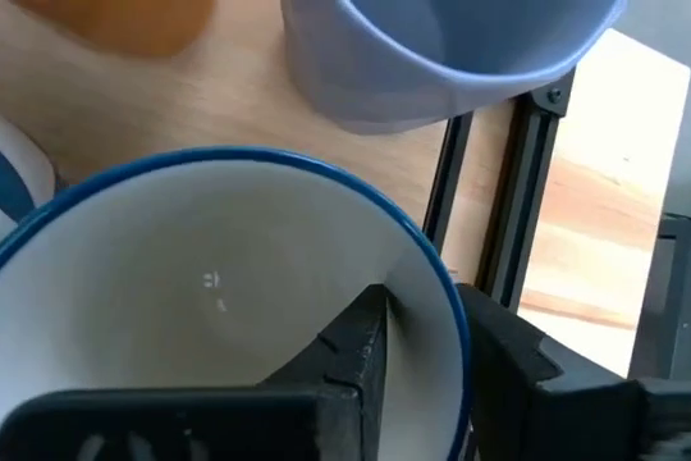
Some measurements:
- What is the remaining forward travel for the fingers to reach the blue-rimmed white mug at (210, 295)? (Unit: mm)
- 20mm ahead.
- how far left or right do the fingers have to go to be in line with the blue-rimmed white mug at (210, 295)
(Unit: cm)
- Something like 6.6cm left.
